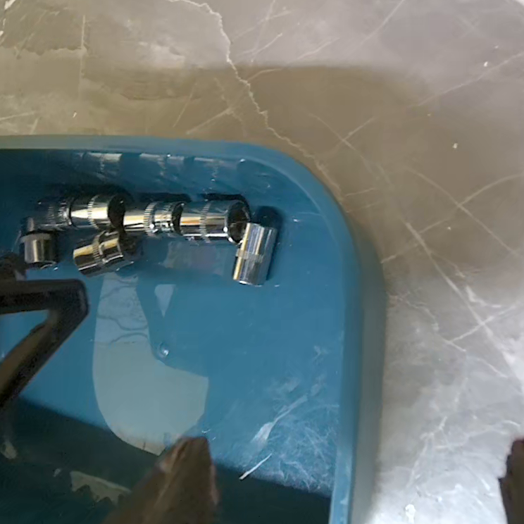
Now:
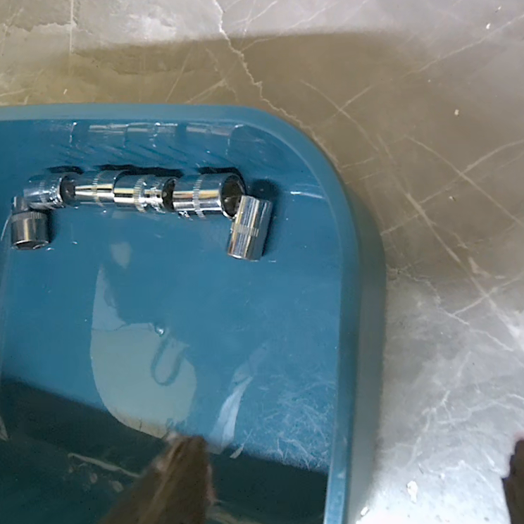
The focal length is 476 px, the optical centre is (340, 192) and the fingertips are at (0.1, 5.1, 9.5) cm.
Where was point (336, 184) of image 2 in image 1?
[338, 215]
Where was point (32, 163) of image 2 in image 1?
[41, 185]
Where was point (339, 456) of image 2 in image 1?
[343, 477]
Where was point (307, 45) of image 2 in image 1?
[312, 77]
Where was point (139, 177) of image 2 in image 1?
[148, 203]
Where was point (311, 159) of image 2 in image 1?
[314, 193]
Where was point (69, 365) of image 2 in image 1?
[72, 384]
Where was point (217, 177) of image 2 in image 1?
[223, 203]
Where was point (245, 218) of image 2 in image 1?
[250, 245]
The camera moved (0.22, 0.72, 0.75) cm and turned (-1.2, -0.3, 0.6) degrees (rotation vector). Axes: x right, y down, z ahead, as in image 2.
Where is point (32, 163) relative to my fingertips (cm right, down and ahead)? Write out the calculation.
In image 1: (41, 185)
Lens distortion: small
Corrected for the turn = (41, 185) rotated by (1.2, 0.3, -0.6) degrees = (44, 178)
Shift in y = 178 - 163 = 15 px
Pixels from centre = 178 - 192 = -14 px
Depth = (focal length * move down - pixels from centre * move ahead) / shift = (476 * 0.72 - (-14) * 0.75) / 15 = (342.72 - (-10.5)) / 15 = 353.22 / 15 = 23.5 cm
Right of the camera = (x - centre x) * depth / focal length = (32 - 340) * 23.5 / 476 = -15.2 cm
Down from the camera = (y - centre y) * depth / focal length = (163 - 192) * 23.5 / 476 = -1.4 cm
Offset = (right, down, depth) - fingertips = (-15.2, -1.4, 23.5) - (0.1, 5.1, 9.5) = (-15.3, -6.5, 14.0) cm
Between the fingers? no
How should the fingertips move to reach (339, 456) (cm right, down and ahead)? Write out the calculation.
In image 1: (343, 477)
Lens distortion: small, but non-square pixels can throw off triangulation
Depth by eye ≈ 12.5 cm
Right of the camera ≈ 0.0 cm
Down from the camera ≈ 6.5 cm
Offset = (right, down, depth) - fingertips = (0.0, 6.5, 12.5) - (0.1, 5.1, 9.5) = (-0.1, 1.4, 3.0) cm
Between the fingers? no
